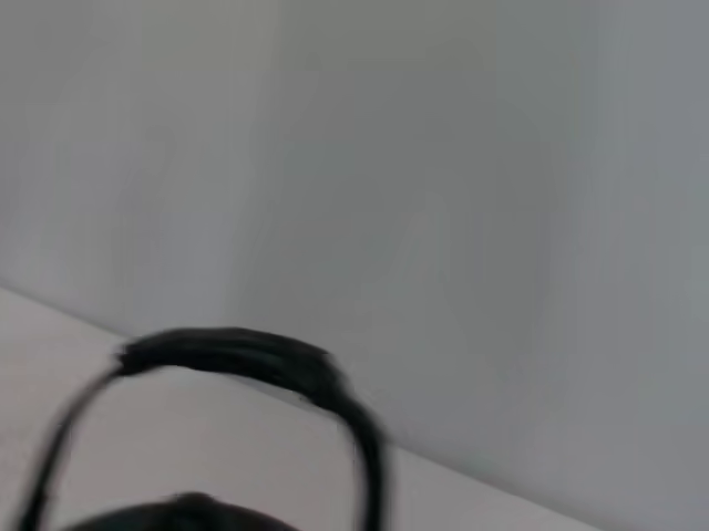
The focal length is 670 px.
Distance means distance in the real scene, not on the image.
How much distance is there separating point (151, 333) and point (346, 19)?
1.154 ft

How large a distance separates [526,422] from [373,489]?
113 mm

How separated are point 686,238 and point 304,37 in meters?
0.32

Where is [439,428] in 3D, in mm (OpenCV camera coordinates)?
(58, 122, 507)

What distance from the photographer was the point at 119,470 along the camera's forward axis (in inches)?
16.99

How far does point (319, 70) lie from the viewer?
1.757ft

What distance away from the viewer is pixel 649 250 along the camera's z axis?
1.338 ft

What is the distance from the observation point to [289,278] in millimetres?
572

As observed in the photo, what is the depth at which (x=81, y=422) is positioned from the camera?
1.612 feet

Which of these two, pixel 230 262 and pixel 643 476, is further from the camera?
pixel 230 262

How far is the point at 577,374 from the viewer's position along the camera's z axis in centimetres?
43.5

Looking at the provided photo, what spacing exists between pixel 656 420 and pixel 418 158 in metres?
0.24

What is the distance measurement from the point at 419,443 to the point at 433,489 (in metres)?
0.06

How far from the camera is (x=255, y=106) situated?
1.874 ft

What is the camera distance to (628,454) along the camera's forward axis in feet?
1.41

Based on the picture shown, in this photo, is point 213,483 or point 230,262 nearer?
point 213,483

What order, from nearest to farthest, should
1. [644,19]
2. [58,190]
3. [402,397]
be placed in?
[644,19] → [402,397] → [58,190]

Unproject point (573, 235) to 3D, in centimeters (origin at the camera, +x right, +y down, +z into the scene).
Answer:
(13.3, -2.0, 42.4)

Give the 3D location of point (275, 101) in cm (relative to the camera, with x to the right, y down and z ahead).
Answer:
(-7.2, -13.8, 56.0)

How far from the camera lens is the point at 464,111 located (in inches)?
18.76

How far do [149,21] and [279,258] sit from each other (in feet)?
0.83

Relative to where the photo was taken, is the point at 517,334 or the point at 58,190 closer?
the point at 517,334

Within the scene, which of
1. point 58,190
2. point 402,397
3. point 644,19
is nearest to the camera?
point 644,19
